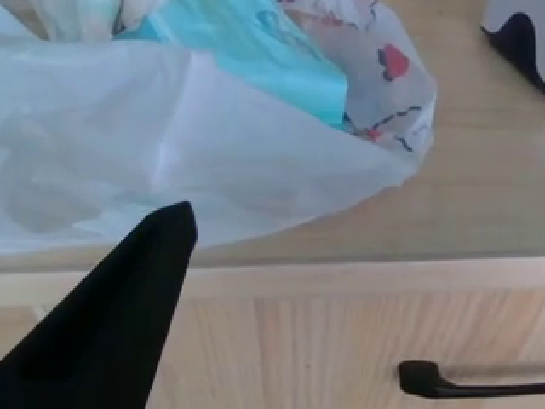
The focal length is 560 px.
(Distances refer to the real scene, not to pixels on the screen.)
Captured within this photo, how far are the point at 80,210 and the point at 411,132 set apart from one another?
139mm

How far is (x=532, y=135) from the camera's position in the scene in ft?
0.959

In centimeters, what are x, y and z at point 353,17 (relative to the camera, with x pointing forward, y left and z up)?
(33.5, -4.9, 11.1)

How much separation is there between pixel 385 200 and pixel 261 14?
0.096m

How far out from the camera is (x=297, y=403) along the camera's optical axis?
0.300m

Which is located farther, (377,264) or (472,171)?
(472,171)

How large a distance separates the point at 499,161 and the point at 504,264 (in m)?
0.072

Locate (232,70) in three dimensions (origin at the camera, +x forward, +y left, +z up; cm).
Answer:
(22.4, 1.4, 5.1)

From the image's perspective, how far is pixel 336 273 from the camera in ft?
0.749

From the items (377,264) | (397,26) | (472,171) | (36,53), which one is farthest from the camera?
(397,26)

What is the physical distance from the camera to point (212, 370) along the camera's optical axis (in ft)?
0.918

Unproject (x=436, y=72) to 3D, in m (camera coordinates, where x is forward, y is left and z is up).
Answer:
(0.346, -0.104, 0.084)

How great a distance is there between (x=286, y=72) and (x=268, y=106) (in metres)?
0.062

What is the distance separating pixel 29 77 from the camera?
166mm

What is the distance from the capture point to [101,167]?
0.177 meters

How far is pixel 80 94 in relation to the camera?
0.550 feet

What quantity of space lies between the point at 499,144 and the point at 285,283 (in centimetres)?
14.3

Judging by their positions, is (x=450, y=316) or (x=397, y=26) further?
(x=397, y=26)

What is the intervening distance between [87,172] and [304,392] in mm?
174

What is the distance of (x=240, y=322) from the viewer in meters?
0.255

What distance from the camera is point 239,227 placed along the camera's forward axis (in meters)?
0.199

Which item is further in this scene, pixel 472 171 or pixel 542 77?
pixel 542 77

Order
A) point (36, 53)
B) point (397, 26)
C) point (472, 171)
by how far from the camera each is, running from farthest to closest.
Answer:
point (397, 26) > point (472, 171) > point (36, 53)
